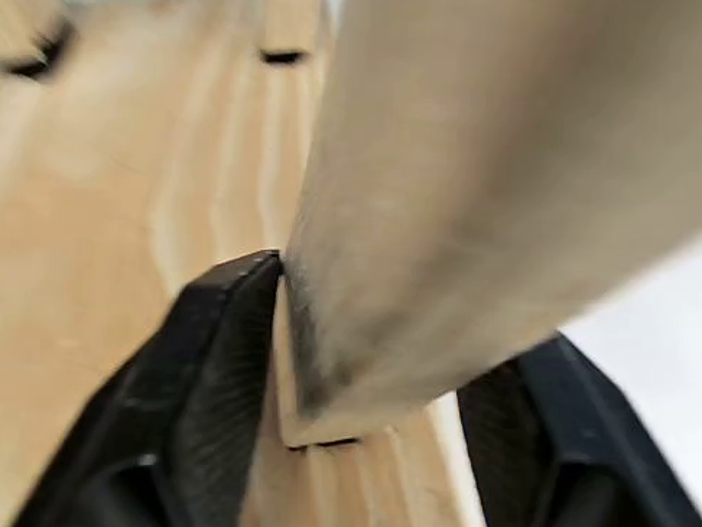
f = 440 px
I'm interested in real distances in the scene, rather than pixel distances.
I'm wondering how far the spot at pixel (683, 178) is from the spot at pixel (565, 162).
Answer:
The segment joining the spot at pixel (565, 162) and the spot at pixel (683, 178) has a length of 1.0 cm.
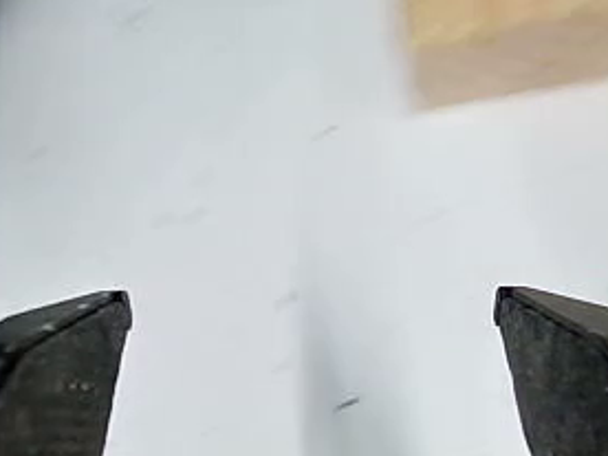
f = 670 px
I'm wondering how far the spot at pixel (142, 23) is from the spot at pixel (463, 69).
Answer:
The segment joining the spot at pixel (463, 69) and the spot at pixel (142, 23) has a length of 10.3 cm.
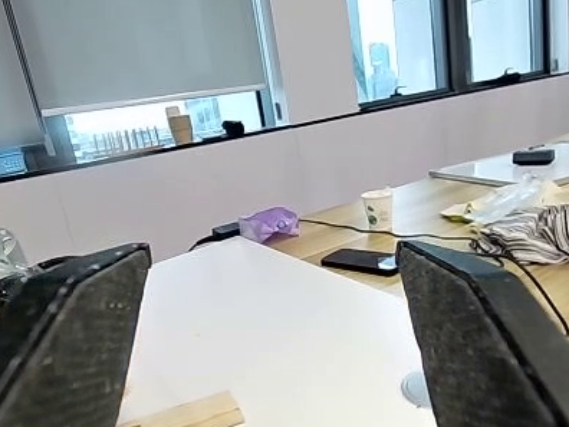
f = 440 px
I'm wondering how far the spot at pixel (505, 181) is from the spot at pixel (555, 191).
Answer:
The segment joining the spot at pixel (555, 191) and the spot at pixel (505, 181) has a length of 29.9 cm.
